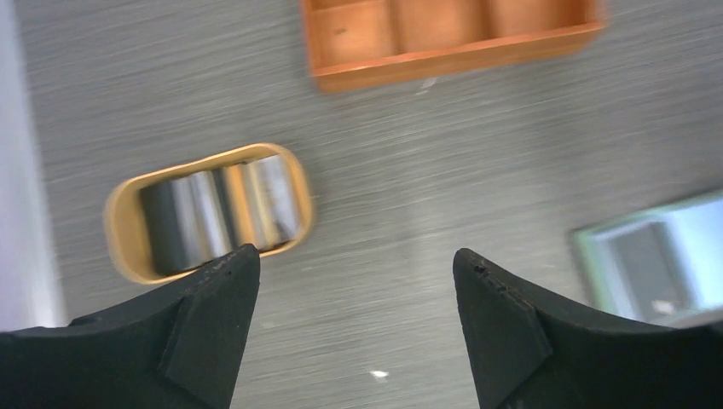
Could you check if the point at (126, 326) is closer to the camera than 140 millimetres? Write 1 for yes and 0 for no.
1
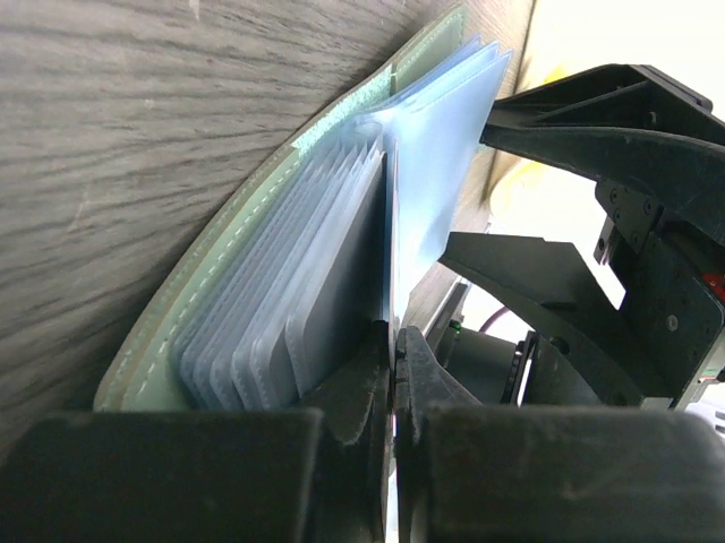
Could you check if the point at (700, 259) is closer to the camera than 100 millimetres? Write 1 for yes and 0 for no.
0
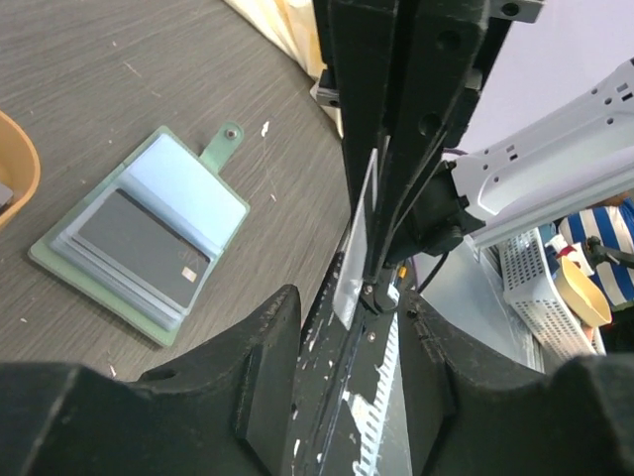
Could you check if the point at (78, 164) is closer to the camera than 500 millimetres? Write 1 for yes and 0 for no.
1
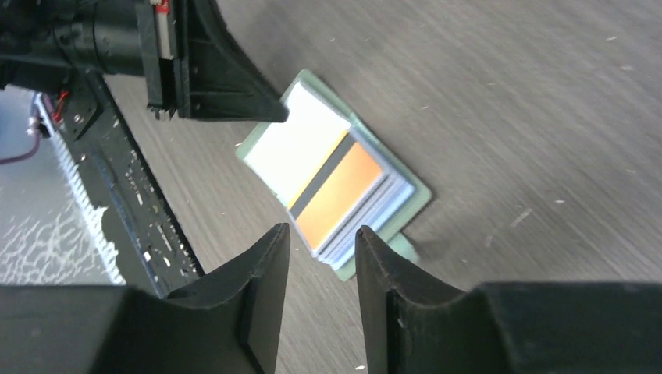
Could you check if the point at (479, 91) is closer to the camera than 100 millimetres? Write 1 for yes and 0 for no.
0
